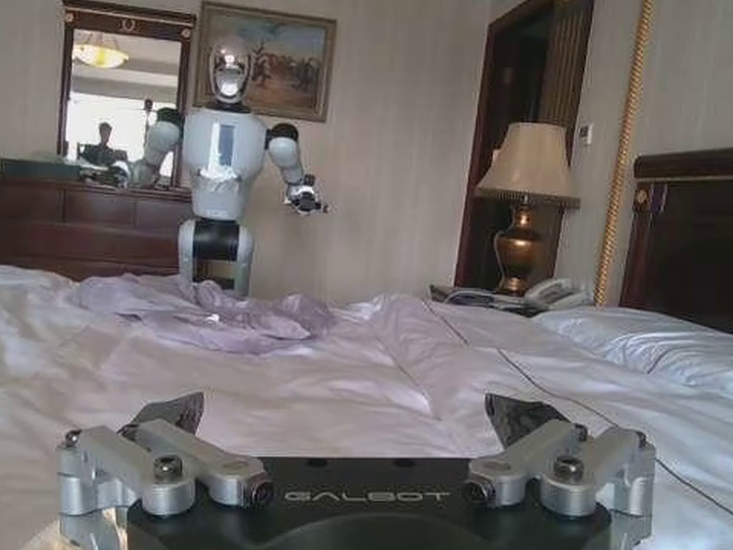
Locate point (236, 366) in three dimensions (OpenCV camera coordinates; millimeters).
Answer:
(-233, 164, 1060)

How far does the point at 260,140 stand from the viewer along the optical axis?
2055 millimetres

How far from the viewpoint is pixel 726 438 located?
2.530ft

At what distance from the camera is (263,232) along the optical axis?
368.5 centimetres

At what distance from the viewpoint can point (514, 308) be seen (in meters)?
2.293

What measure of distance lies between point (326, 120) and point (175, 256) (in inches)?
49.71

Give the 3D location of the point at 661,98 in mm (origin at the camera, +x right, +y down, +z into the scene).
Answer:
(1035, -621, 2180)

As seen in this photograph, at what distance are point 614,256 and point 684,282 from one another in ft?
1.443

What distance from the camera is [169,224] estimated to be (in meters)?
3.115

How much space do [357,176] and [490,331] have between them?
243.9cm

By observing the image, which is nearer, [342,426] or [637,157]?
[342,426]

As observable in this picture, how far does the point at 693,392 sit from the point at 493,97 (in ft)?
9.879

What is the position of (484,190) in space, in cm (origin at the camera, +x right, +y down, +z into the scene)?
(49.6, -35.9, 259.5)

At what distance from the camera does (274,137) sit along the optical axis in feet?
6.823

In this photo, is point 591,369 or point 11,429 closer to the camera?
point 11,429

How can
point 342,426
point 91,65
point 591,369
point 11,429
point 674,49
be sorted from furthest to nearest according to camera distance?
1. point 91,65
2. point 674,49
3. point 591,369
4. point 342,426
5. point 11,429

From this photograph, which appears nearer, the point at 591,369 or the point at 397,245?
the point at 591,369

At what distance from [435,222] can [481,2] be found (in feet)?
4.561

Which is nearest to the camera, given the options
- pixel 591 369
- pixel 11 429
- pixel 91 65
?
pixel 11 429

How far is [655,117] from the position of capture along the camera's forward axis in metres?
2.209

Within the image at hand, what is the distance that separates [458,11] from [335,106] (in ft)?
3.157

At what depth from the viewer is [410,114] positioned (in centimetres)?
375.7

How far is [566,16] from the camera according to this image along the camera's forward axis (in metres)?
2.819
